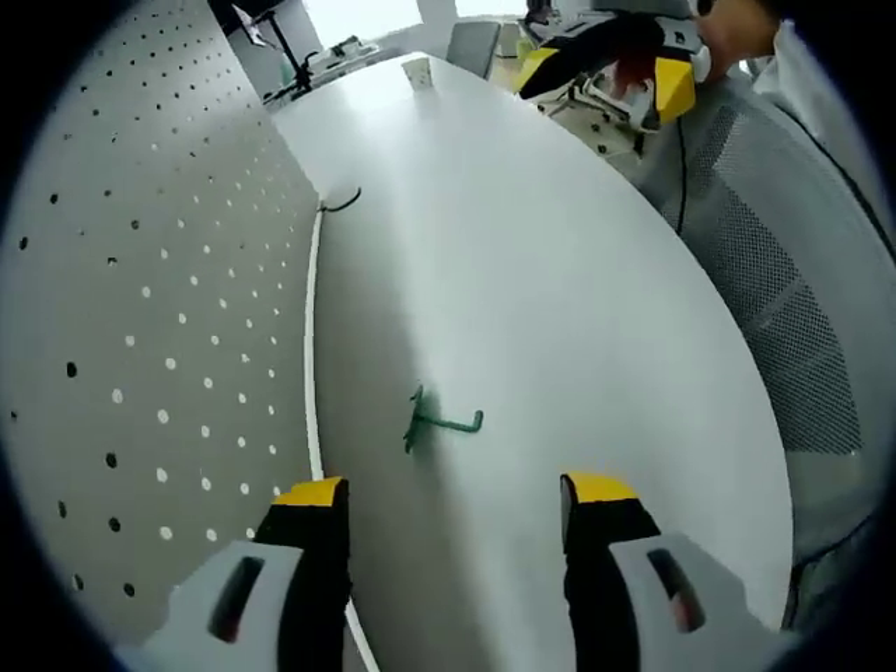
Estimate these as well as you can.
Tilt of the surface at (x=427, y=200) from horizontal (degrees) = 0 deg
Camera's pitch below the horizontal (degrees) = 60 deg
